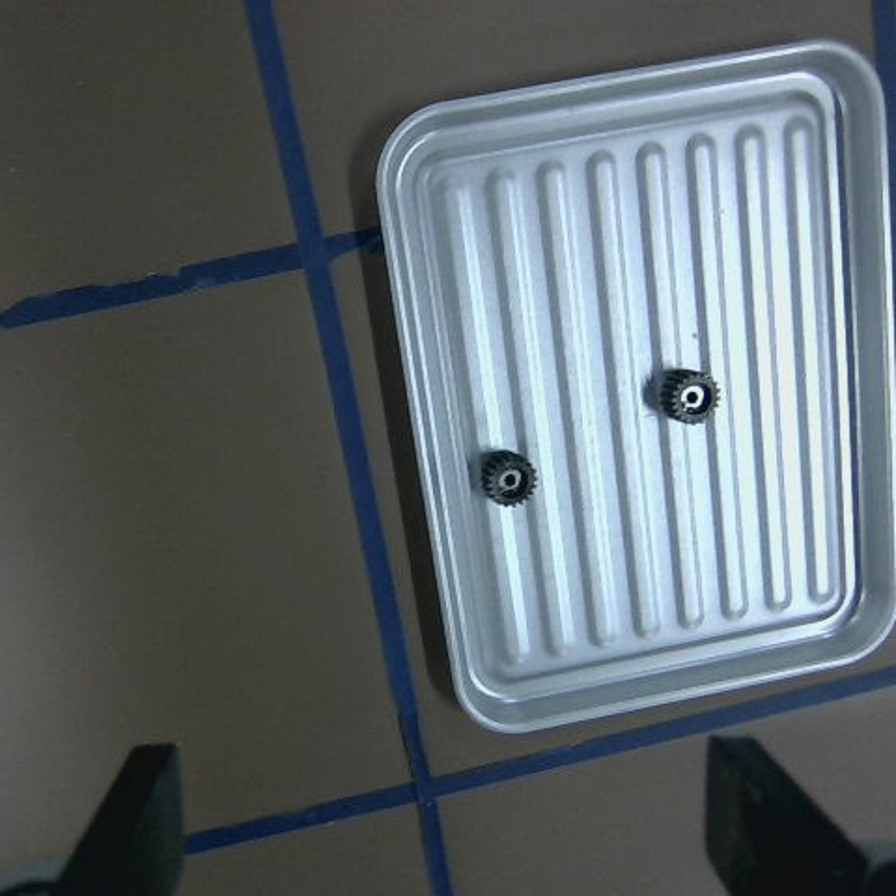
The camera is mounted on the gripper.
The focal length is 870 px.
Prompt: In the sentence 'the ribbed metal tray at pixel column 596, row 234 is ___ than the small black toothed bearing gear at pixel column 691, row 392', which word makes the sentence false, bigger or smaller?
Response: Smaller.

Prompt: Is it a mistake to try to cover the ribbed metal tray at pixel column 596, row 234 with a cloth cut exactly to the outline of the small black toothed bearing gear at pixel column 691, row 392?
Response: Yes.

